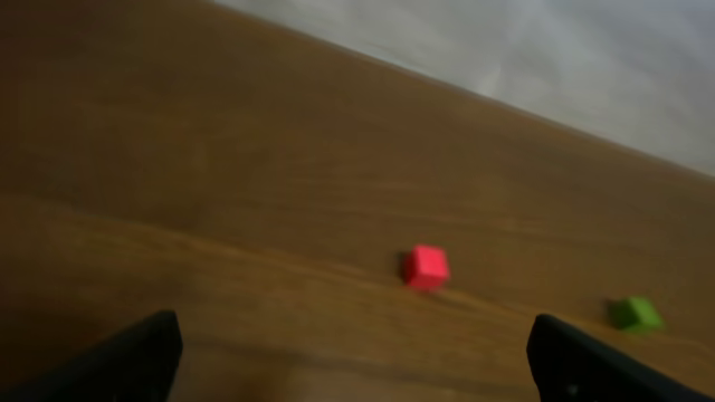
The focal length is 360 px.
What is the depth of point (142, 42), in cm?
40.2
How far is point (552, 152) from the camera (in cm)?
54.7
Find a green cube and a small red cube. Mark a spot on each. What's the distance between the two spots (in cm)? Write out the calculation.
Green cube: pixel (634, 314), depth: about 34.3 cm
Small red cube: pixel (426, 261), depth: about 29.9 cm
Gap in the image plane: about 21.7 cm
Depth gap = 34.3 - 29.9 = 4.4 cm
Total distance = sqrt(gap in the image plane^2 + depth gap^2) = sqrt(21.7^2 + 4.4^2) = 22.1 cm
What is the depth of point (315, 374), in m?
0.239
